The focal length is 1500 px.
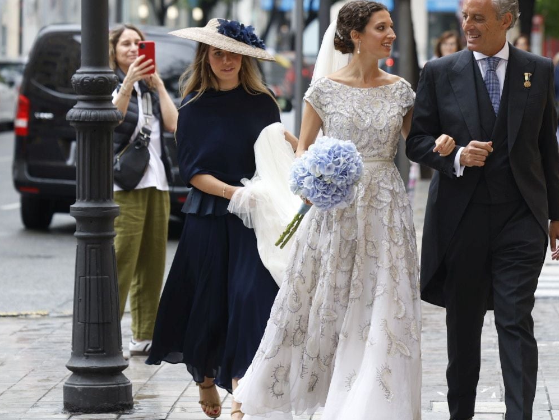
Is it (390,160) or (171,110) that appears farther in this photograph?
(171,110)

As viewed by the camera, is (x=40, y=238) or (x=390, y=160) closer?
(x=390, y=160)

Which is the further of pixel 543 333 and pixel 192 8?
pixel 192 8

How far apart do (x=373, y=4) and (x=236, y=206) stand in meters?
1.06

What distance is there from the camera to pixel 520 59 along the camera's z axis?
6.05m

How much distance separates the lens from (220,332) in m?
6.72

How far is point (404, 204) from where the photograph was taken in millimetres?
6205

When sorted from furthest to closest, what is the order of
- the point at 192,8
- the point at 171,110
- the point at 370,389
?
the point at 192,8 > the point at 171,110 > the point at 370,389

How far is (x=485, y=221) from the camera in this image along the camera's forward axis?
607 cm

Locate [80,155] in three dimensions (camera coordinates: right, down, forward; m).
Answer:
(-0.92, -0.25, 6.99)

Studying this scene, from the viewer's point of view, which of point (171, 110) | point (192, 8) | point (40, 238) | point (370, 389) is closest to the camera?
point (370, 389)

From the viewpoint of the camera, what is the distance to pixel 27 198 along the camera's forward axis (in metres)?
15.1

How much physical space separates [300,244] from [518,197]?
3.04 ft

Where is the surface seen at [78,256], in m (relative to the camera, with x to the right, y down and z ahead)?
(-0.94, 0.22, 7.00)

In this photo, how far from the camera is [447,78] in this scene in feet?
19.9

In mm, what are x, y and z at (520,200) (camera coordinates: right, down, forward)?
(975, -37, 6046)

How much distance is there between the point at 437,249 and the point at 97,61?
6.31 feet

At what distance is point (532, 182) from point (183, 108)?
1.68 metres

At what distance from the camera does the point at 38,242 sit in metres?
14.3

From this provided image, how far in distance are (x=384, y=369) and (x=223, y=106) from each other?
150 centimetres

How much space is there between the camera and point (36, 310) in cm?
1035

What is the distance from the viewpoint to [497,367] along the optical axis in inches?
315

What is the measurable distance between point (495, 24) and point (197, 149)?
1.50 m
